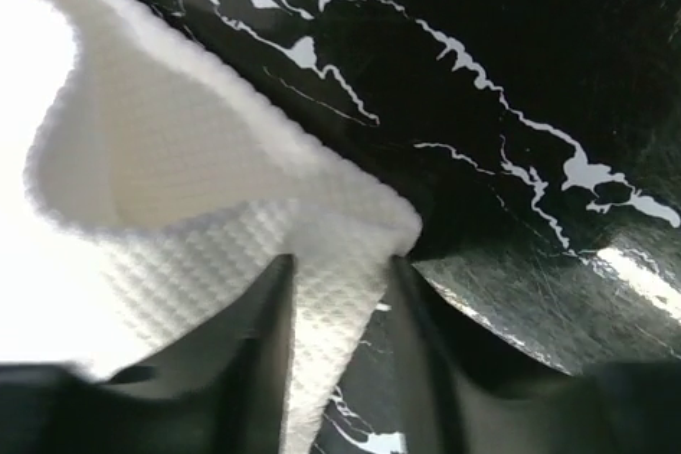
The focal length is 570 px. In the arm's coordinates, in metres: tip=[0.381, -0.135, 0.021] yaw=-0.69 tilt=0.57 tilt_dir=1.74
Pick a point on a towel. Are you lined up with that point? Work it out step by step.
Towel: pixel (113, 183)
Where the gripper would land: (340, 269)
Error right in the picture ≈ -0.061 m
Error up in the picture ≈ 0.019 m
Picture right, in the arm's axes = (cos(yaw), sin(yaw)) = (cos(-0.69), sin(-0.69)) = (0.771, -0.637)
Picture up, in the arm's axes = (-sin(yaw), cos(yaw)) = (0.637, 0.771)
Move = error right · picture right + error up · picture up = -0.061 · (0.771, -0.637) + 0.019 · (0.637, 0.771) = (-0.035, 0.054) m
Goal = tip + move = (0.381, -0.135) + (-0.035, 0.054) = (0.346, -0.081) m
Length of the move = √((-0.035)² + 0.054²) = 0.064 m
Lined up (within 0.02 m)? 0.064 ≥ 0.02, so no
